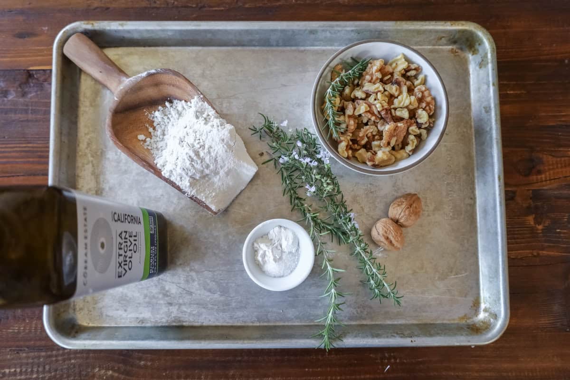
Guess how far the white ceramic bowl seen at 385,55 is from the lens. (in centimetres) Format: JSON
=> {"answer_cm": 48.6}
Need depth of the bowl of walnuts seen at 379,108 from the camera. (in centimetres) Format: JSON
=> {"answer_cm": 46.8}
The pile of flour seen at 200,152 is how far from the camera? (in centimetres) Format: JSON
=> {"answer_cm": 46.0}
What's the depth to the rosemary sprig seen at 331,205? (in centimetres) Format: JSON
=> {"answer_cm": 49.0}
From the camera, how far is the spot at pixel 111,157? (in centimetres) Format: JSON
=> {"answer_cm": 51.2}
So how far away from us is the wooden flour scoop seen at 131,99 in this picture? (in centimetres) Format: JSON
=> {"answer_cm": 48.0}
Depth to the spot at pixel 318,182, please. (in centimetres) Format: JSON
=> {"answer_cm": 49.6}
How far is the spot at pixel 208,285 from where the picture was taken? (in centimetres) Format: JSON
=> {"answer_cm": 50.4}
